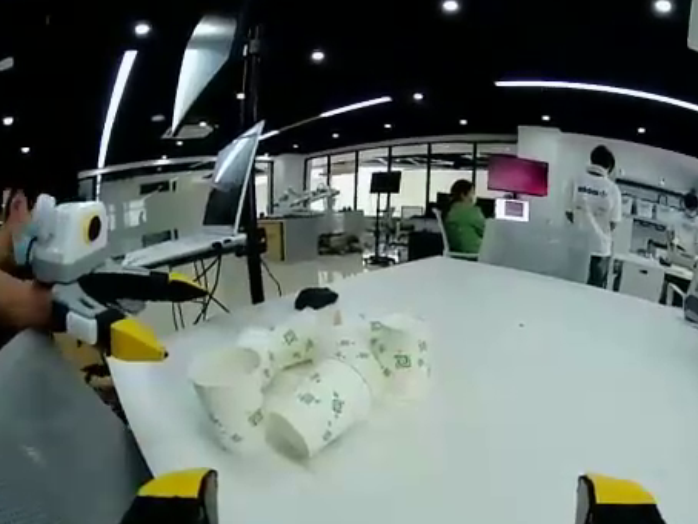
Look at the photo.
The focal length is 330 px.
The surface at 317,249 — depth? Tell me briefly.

The distance from the camera to the surface at 317,249 is 5156 mm.

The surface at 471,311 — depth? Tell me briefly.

The distance from the camera to the surface at 471,311 is 638 mm.

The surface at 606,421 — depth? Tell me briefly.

The distance from the camera to the surface at 606,421 is 246 mm.

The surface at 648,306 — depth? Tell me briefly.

The distance from the camera to the surface at 648,306 is 679 mm.

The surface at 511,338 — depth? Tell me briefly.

The distance from the camera to the surface at 511,338 is 490 mm.

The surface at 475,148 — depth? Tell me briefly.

The distance from the camera to the surface at 475,148 is 5066 mm.

